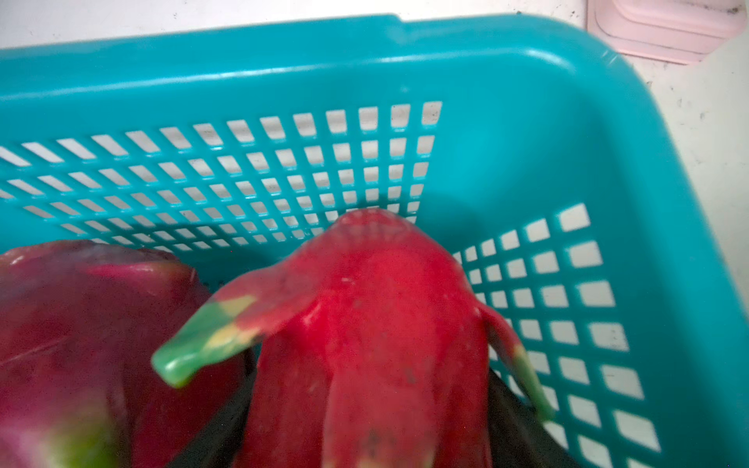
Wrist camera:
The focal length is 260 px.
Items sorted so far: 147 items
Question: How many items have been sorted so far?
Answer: 147 items

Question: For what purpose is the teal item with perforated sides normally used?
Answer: Holding or carrying items

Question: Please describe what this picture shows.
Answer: The picture shows a close view of red dragon fruit inside a teal plastic basket with perforated sides, resting on a white surface.

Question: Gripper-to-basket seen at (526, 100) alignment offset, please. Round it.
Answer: right by 5 centimetres, up by 8 centimetres

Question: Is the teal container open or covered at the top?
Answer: Open at the top

